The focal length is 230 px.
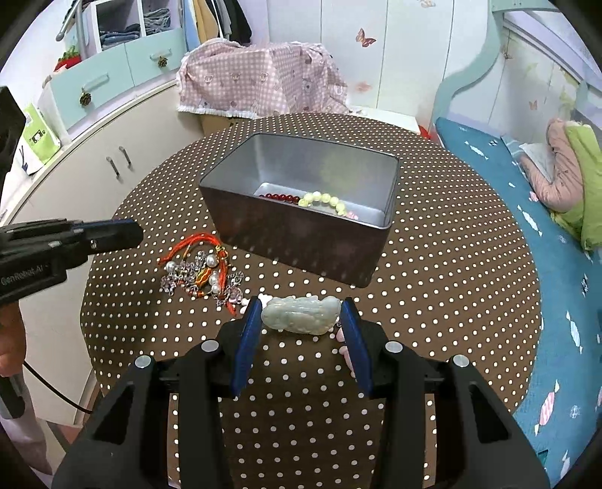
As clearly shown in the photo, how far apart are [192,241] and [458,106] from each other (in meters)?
1.628

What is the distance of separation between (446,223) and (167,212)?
0.320m

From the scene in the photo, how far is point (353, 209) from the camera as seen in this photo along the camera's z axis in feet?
0.754

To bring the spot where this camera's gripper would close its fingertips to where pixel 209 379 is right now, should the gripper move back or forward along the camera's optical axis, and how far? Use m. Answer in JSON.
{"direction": "back", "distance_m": 0.067}

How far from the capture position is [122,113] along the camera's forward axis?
585 mm

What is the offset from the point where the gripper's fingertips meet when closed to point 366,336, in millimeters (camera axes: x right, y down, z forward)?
(25, -1, -46)

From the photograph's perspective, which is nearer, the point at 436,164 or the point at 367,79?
the point at 436,164

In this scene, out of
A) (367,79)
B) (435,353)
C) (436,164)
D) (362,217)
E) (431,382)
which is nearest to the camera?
(431,382)

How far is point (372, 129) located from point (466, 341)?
0.357 metres

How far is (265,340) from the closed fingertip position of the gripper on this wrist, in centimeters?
4.8

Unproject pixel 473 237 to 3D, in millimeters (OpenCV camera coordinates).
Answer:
(190, -8, 202)

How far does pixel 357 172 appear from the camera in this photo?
0.669ft

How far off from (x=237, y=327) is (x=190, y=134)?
117.8cm

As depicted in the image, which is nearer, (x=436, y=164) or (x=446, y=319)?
(x=446, y=319)

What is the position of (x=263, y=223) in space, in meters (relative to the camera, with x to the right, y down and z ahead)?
(-0.026, -0.015, 0.164)

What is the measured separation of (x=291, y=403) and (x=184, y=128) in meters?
1.177

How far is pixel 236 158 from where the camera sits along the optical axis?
19.9cm

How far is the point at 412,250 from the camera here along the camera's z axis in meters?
0.198

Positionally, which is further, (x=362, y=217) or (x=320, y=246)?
(x=362, y=217)

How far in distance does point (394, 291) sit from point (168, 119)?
1104 mm

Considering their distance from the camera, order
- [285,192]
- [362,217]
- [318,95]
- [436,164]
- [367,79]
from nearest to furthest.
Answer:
1. [362,217]
2. [285,192]
3. [436,164]
4. [318,95]
5. [367,79]

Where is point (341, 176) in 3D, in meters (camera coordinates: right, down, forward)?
(0.040, -0.065, 0.216)

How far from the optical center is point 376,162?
18.8cm

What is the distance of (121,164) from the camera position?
66.7cm

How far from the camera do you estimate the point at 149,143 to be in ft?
2.525

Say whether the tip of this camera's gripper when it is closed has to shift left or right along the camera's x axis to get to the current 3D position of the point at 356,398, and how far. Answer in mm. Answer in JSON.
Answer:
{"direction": "right", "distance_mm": 36}

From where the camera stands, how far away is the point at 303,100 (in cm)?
105.2
